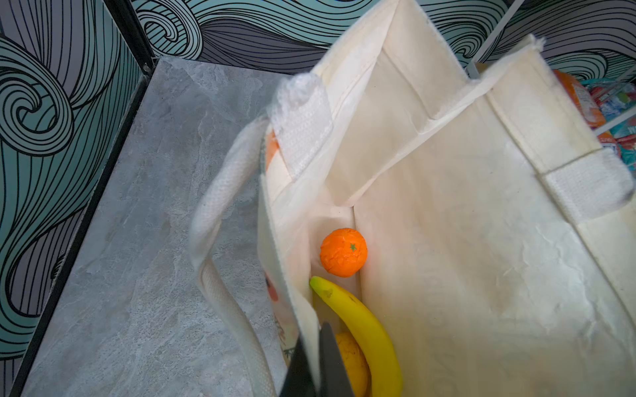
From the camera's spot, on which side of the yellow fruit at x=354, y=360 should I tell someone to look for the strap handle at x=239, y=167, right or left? left
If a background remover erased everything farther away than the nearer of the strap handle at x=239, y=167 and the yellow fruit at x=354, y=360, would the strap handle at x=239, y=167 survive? yes
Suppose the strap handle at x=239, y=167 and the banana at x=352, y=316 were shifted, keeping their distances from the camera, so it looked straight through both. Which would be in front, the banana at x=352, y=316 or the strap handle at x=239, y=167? the strap handle
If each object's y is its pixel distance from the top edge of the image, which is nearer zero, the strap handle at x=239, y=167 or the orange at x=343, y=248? the strap handle
